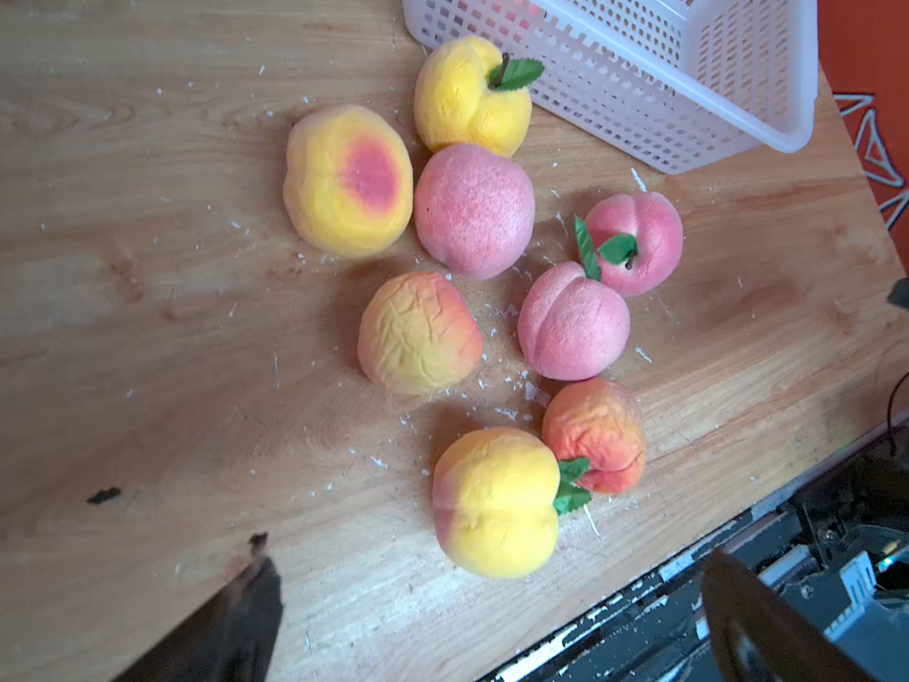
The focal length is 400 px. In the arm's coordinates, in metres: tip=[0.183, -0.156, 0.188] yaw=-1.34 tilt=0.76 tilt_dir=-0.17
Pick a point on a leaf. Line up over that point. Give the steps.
Leaf: pixel (586, 246)
Spot straight below the gripper: (384, 494)
Offset right in the image ~ 0.114 m
Offset up in the image ~ 0.146 m
Image right, in the arm's axes = (cos(yaw), sin(yaw)) = (cos(-1.34), sin(-1.34)) = (0.229, -0.973)
Image up, in the arm's axes = (-sin(yaw), cos(yaw)) = (0.973, 0.229)
Move = offset right * image right + offset up * image up = 0.114 * (0.229, -0.973) + 0.146 * (0.973, 0.229) = (0.168, -0.077) m
Goal = tip + move = (0.183, -0.156) + (0.168, -0.077) = (0.351, -0.233) m
Length of the move = sqrt(0.168**2 + (-0.077)**2) = 0.185 m
Lined up before moving (within 0.02 m)? 0.185 >= 0.02, so no
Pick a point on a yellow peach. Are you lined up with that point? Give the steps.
Yellow peach: pixel (349, 166)
Spot straight below the gripper: (384, 494)
Offset right in the image ~ -0.034 m
Offset up in the image ~ 0.162 m
Image right, in the arm's axes = (cos(yaw), sin(yaw)) = (cos(-1.34), sin(-1.34)) = (0.229, -0.973)
Image up, in the arm's axes = (-sin(yaw), cos(yaw)) = (0.973, 0.229)
Move = offset right * image right + offset up * image up = -0.034 * (0.229, -0.973) + 0.162 * (0.973, 0.229) = (0.150, 0.070) m
Goal = tip + move = (0.183, -0.156) + (0.150, 0.070) = (0.333, -0.086) m
Length of the move = sqrt(0.150**2 + 0.070**2) = 0.166 m
Lined up (within 0.02 m)? 0.166 >= 0.02, so no
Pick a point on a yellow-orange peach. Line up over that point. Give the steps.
Yellow-orange peach: pixel (593, 422)
Spot straight below the gripper: (384, 494)
Offset right in the image ~ 0.115 m
Offset up in the image ~ 0.041 m
Image right, in the arm's axes = (cos(yaw), sin(yaw)) = (cos(-1.34), sin(-1.34)) = (0.229, -0.973)
Image up, in the arm's axes = (-sin(yaw), cos(yaw)) = (0.973, 0.229)
Move = offset right * image right + offset up * image up = 0.115 * (0.229, -0.973) + 0.041 * (0.973, 0.229) = (0.066, -0.103) m
Goal = tip + move = (0.183, -0.156) + (0.066, -0.103) = (0.249, -0.259) m
Length of the move = sqrt(0.066**2 + (-0.103)**2) = 0.122 m
Lined up before moving (within 0.02 m)? 0.122 >= 0.02, so no
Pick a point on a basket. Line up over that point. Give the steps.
Basket: pixel (685, 81)
Spot straight below the gripper: (384, 494)
Offset right in the image ~ 0.171 m
Offset up in the image ~ 0.246 m
Image right, in the arm's axes = (cos(yaw), sin(yaw)) = (cos(-1.34), sin(-1.34)) = (0.229, -0.973)
Image up, in the arm's axes = (-sin(yaw), cos(yaw)) = (0.973, 0.229)
Move = offset right * image right + offset up * image up = 0.171 * (0.229, -0.973) + 0.246 * (0.973, 0.229) = (0.279, -0.110) m
Goal = tip + move = (0.183, -0.156) + (0.279, -0.110) = (0.462, -0.266) m
Length of the move = sqrt(0.279**2 + (-0.110)**2) = 0.300 m
Lined up before moving (within 0.02 m)? 0.300 >= 0.02, so no
